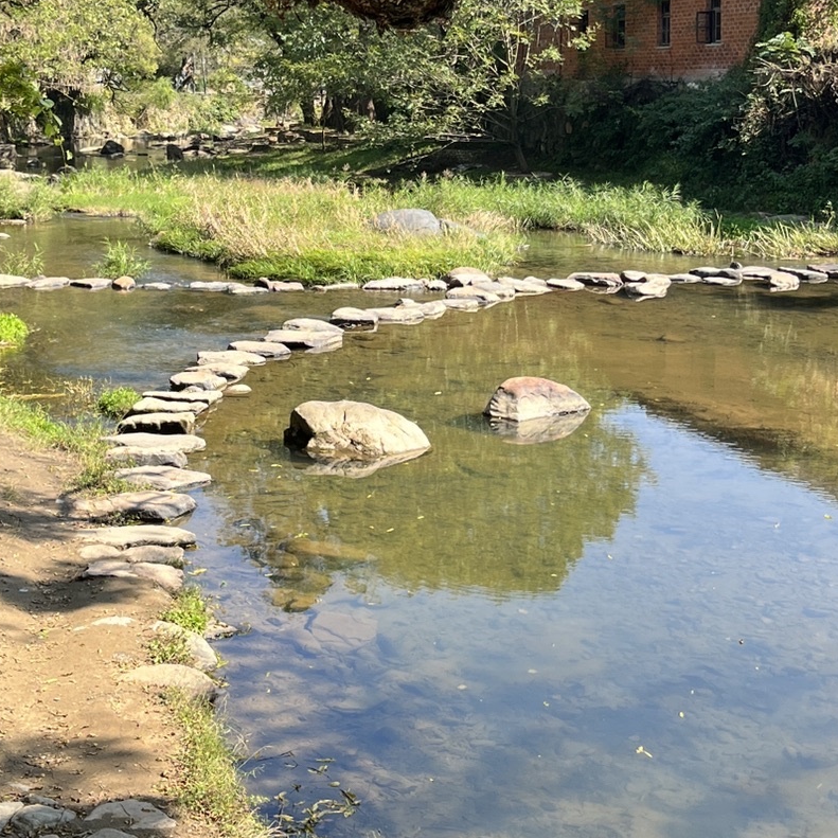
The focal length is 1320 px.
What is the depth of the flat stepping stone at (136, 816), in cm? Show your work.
Edges: (92, 808), (176, 819)
Physical size ≈ 31.6 cm
Size in the image = sqrt((176 - 92)^2 + (819 - 808)^2) = 85 px
Distance = focal length * physical size / size in the image = 1320 * 31.6 / 85 = 490.7 cm
